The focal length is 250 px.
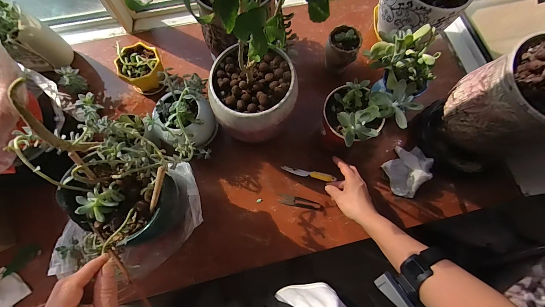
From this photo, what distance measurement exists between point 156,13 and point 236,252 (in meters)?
0.671

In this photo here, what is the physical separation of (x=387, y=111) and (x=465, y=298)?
30.0 centimetres

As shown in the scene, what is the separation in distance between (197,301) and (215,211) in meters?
0.689

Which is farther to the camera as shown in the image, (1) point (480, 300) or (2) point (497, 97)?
(2) point (497, 97)

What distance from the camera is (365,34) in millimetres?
723

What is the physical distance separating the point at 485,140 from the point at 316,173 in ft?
1.104

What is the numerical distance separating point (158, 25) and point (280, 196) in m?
0.588

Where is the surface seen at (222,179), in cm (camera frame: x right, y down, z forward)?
(-12.0, 6.1, 61.0)

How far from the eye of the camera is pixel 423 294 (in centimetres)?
37.0

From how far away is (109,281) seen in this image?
274 mm

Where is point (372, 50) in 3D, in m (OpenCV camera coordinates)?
(0.199, -0.204, 0.503)

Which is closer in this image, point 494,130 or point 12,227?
point 494,130

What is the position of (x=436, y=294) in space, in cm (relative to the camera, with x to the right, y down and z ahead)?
(22.7, 19.5, 35.2)

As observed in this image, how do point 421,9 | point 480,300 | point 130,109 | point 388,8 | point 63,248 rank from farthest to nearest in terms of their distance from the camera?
point 130,109 > point 388,8 > point 421,9 > point 63,248 > point 480,300

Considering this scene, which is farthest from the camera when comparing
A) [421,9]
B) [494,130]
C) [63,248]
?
[421,9]

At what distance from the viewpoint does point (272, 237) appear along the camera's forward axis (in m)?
0.577

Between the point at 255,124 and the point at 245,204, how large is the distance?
0.730 feet

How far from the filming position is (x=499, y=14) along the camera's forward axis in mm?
655

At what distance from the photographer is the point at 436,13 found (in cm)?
52.8

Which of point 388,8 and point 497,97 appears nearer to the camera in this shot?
point 497,97

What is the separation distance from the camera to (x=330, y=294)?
41.8cm

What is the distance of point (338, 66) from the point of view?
26.40 inches

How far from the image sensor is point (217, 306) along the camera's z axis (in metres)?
1.092
